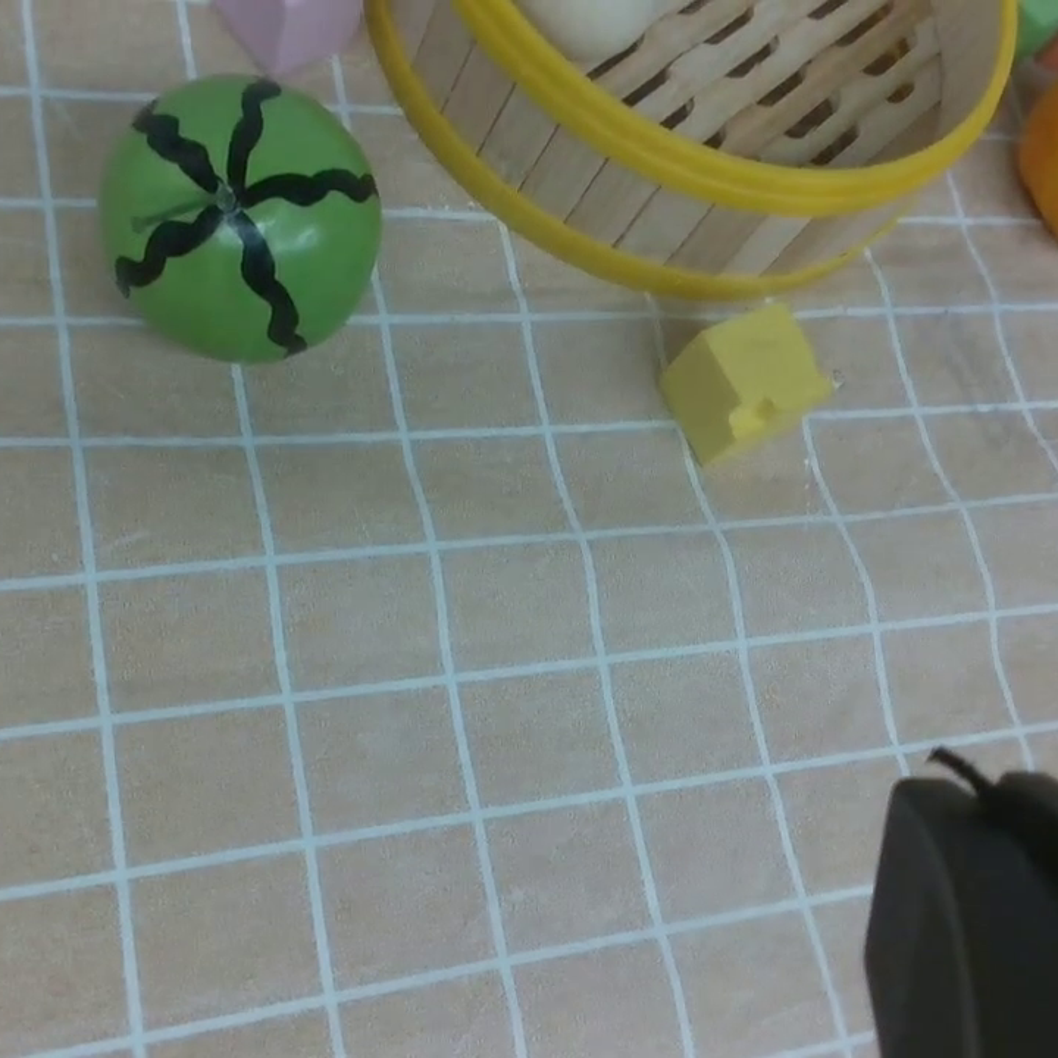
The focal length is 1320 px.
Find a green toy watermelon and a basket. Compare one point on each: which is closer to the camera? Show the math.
Green toy watermelon: at (237, 203), depth ~ 33.7 cm
Basket: at (701, 166), depth ~ 39.6 cm
Depths: 33.7 < 39.6
Closer to the camera: green toy watermelon
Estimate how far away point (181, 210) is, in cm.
33.8
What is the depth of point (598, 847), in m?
0.38
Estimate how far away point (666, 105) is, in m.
0.46
